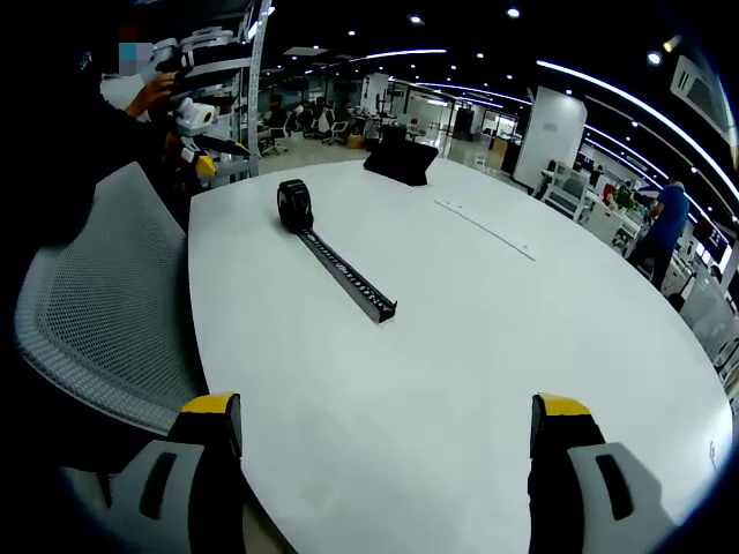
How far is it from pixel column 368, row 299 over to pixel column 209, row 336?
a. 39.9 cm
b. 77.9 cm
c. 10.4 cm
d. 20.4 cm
d
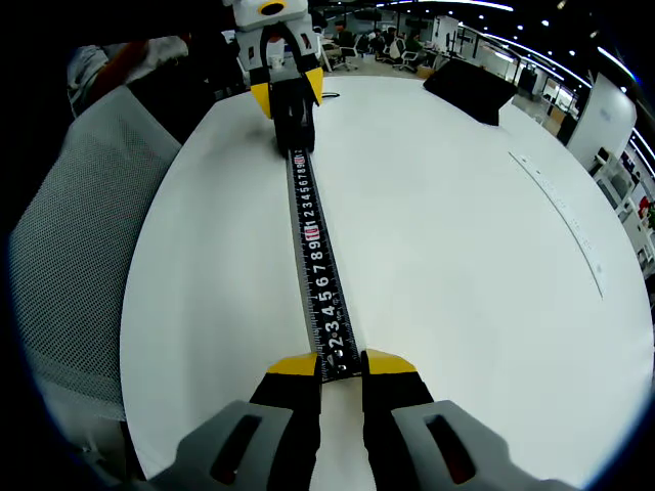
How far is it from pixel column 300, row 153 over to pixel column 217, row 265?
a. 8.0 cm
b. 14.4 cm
b
